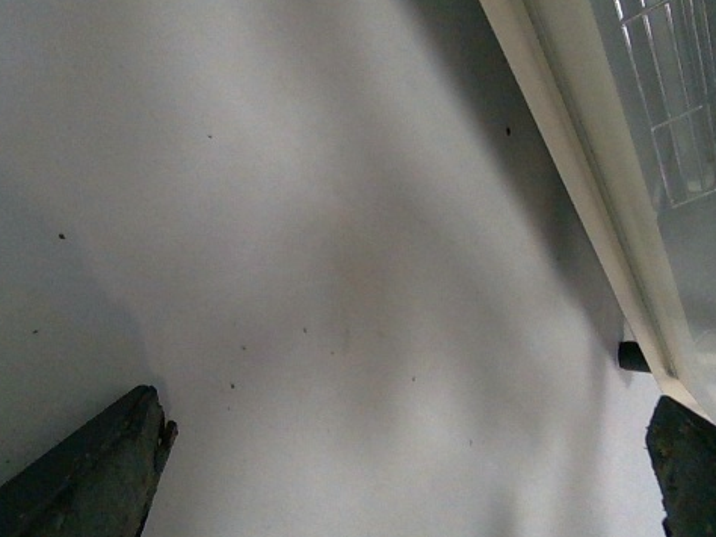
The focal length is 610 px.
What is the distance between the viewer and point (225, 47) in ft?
0.387

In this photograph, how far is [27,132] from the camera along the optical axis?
0.283 ft

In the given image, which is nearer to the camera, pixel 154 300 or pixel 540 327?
pixel 154 300

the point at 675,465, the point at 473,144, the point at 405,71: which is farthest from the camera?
the point at 473,144

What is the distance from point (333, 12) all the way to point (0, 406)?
0.112 meters

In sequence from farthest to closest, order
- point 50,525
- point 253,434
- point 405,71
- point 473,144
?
point 473,144, point 405,71, point 253,434, point 50,525

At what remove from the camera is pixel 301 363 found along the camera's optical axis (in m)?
0.134

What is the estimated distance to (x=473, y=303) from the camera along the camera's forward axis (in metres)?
0.207

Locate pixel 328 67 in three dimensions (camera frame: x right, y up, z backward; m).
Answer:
(-0.007, 0.047, -0.145)

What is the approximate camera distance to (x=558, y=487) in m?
0.280

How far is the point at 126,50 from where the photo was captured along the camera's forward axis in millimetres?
100

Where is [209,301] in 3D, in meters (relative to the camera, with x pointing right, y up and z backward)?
(-0.028, -0.006, -0.112)

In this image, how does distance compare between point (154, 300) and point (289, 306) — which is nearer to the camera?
point (154, 300)

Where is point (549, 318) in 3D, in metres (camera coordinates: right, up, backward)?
(0.086, -0.023, -0.272)

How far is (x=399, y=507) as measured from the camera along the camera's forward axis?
0.166 meters

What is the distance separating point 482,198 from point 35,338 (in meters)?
0.162

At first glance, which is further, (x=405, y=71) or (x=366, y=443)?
(x=405, y=71)

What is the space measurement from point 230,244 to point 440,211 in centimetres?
8.8

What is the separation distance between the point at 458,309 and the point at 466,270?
0.014 meters

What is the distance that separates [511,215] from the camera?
237 millimetres

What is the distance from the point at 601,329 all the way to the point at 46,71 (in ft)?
1.063

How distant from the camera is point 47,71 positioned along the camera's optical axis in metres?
0.089
